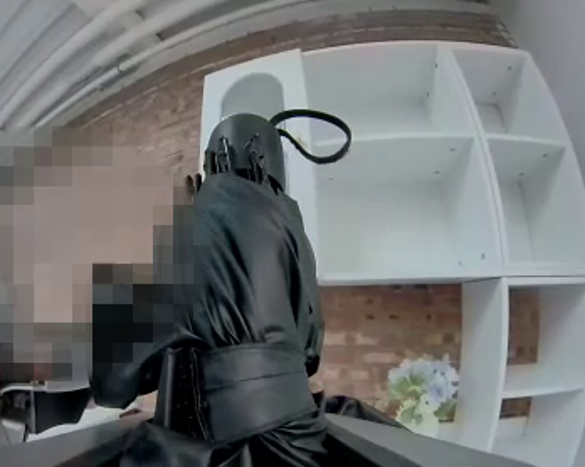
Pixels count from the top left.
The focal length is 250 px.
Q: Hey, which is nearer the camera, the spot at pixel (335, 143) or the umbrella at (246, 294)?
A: the umbrella at (246, 294)
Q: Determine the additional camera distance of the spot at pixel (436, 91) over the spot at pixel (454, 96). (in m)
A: 0.107 meters
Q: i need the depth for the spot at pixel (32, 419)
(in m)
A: 0.099 meters
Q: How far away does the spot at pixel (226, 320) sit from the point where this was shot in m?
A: 0.078 meters
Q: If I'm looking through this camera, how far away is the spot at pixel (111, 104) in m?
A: 1.294 meters
